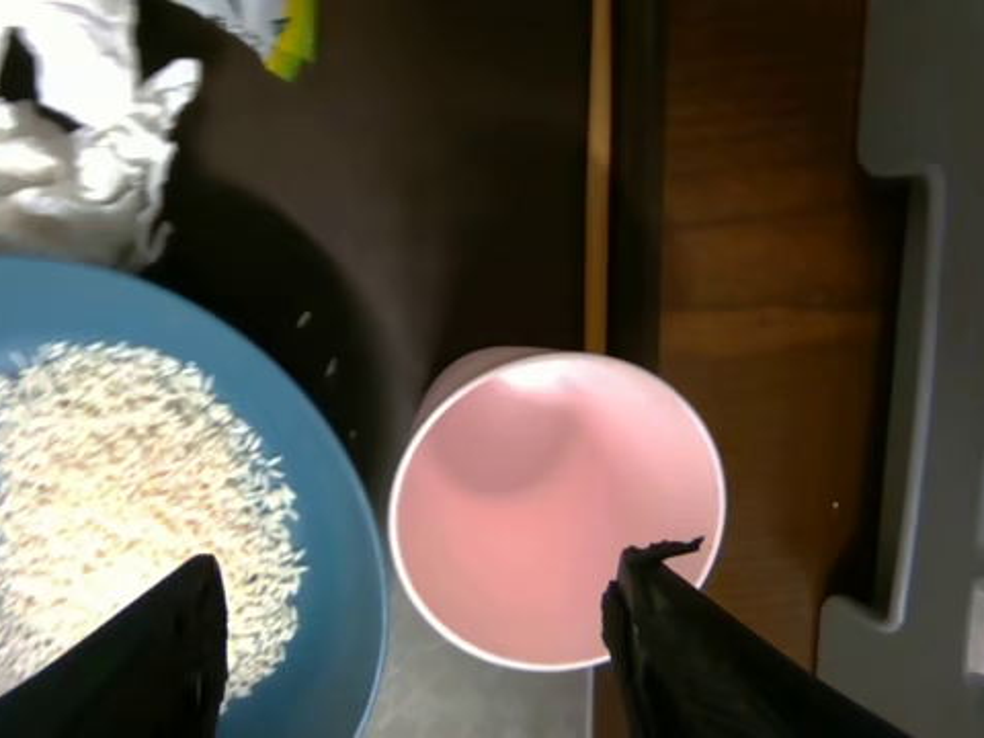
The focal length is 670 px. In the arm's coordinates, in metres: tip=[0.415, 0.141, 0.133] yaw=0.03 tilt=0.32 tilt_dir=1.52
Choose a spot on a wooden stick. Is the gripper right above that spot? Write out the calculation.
Wooden stick: pixel (597, 167)
Where the gripper would land: (396, 419)
Error right in the image ~ 0.068 m
Error up in the image ~ 0.088 m
Image right, in the arm's axes = (cos(yaw), sin(yaw)) = (cos(0.03), sin(0.03)) = (1.000, 0.030)
Image up, in the arm's axes = (-sin(yaw), cos(yaw)) = (-0.030, 1.000)
Move = error right * image right + error up * image up = 0.068 * (1.000, 0.030) + 0.088 * (-0.030, 1.000) = (0.065, 0.090) m
Goal = tip + move = (0.415, 0.141) + (0.065, 0.090) = (0.480, 0.231) m
Distance to move = sqrt(0.065**2 + 0.090**2) = 0.111 m
Lined up (within 0.02 m)? 0.111 >= 0.02, so no
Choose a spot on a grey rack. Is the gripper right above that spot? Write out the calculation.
Grey rack: pixel (966, 308)
Where the gripper would land: (396, 419)
Error right in the image ~ 0.162 m
Error up in the image ~ 0.042 m
Image right, in the arm's axes = (cos(yaw), sin(yaw)) = (cos(0.03), sin(0.03)) = (1.000, 0.030)
Image up, in the arm's axes = (-sin(yaw), cos(yaw)) = (-0.030, 1.000)
Move = error right * image right + error up * image up = 0.162 * (1.000, 0.030) + 0.042 * (-0.030, 1.000) = (0.161, 0.047) m
Goal = tip + move = (0.415, 0.141) + (0.161, 0.047) = (0.576, 0.188) m
Distance to move = sqrt(0.161**2 + 0.047**2) = 0.168 m
Lined up (within 0.02 m)? 0.168 >= 0.02, so no
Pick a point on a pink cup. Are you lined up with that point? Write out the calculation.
Pink cup: pixel (554, 509)
Where the gripper would land: (396, 419)
Error right in the image ~ 0.051 m
Error up in the image ~ -0.024 m
Image right, in the arm's axes = (cos(yaw), sin(yaw)) = (cos(0.03), sin(0.03)) = (1.000, 0.030)
Image up, in the arm's axes = (-sin(yaw), cos(yaw)) = (-0.030, 1.000)
Move = error right * image right + error up * image up = 0.051 * (1.000, 0.030) + (-0.024) * (-0.030, 1.000) = (0.052, -0.022) m
Goal = tip + move = (0.415, 0.141) + (0.052, -0.022) = (0.467, 0.119) m
Distance to move = sqrt(0.052**2 + (-0.022)**2) = 0.056 m
Lined up (within 0.02 m)? 0.056 >= 0.02, so no
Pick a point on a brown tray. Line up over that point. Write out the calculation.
Brown tray: pixel (433, 206)
Where the gripper would land: (396, 419)
Error right in the image ~ 0.012 m
Error up in the image ~ 0.074 m
Image right, in the arm's axes = (cos(yaw), sin(yaw)) = (cos(0.03), sin(0.03)) = (1.000, 0.030)
Image up, in the arm's axes = (-sin(yaw), cos(yaw)) = (-0.030, 1.000)
Move = error right * image right + error up * image up = 0.012 * (1.000, 0.030) + 0.074 * (-0.030, 1.000) = (0.010, 0.074) m
Goal = tip + move = (0.415, 0.141) + (0.010, 0.074) = (0.425, 0.215) m
Distance to move = sqrt(0.010**2 + 0.074**2) = 0.075 m
Lined up already (within 0.02 m)? 0.075 >= 0.02, so no
